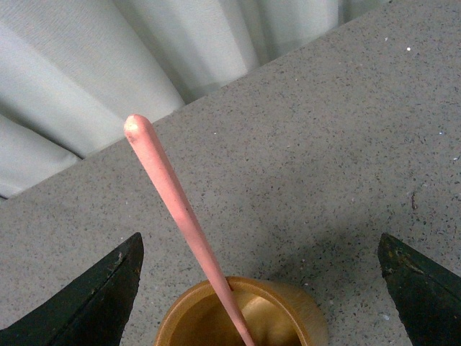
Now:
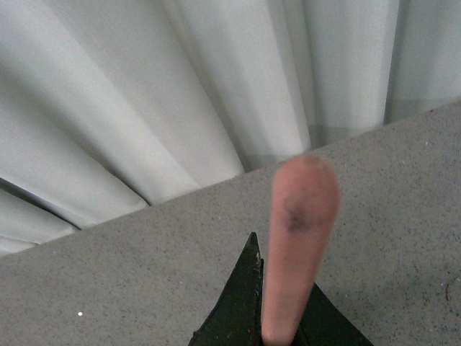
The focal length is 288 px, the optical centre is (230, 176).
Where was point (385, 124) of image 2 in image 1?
[339, 26]
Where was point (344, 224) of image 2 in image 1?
[298, 144]
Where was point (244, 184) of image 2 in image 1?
[184, 118]
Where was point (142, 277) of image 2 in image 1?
[79, 240]
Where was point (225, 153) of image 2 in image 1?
[152, 81]
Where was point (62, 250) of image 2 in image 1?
out of view
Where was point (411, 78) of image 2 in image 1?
out of view
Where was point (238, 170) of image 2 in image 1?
[176, 104]
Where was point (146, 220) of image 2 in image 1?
[78, 176]
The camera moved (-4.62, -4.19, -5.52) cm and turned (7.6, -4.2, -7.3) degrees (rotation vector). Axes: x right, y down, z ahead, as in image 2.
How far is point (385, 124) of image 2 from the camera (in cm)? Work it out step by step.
Match in image 1: (339, 26)
Lens distortion: small
Corrected for the turn = (339, 26) rotated by (-7.6, 4.2, 7.3) degrees = (373, 83)
Disparity in y = 83 − 124 = -41 px
Pixels from centre = 83 − 176 = -93 px
Depth = (focal length × move down − pixels from centre × move ahead) / disparity = (288 × (-4.19) − (-93) × (-5.52)) / (-41) = (-1206.72 − 513.36) / (-41) = -1720.08 / (-41) = 42.0 cm
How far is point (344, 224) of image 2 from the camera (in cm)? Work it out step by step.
Match in image 1: (298, 144)
Lens distortion: small
Corrected for the turn = (298, 144) rotated by (-7.6, 4.2, 7.3) degrees = (322, 192)
Disparity in y = 192 − 224 = -32 px
Pixels from centre = 192 − 176 = 16 px
Depth = (focal length × move down − pixels from centre × move ahead) / disparity = (288 × (-4.19) − 16 × (-5.52)) / (-32) = (-1206.72 − (-88.32)) / (-32) = -1118.4 / (-32) = 35.0 cm
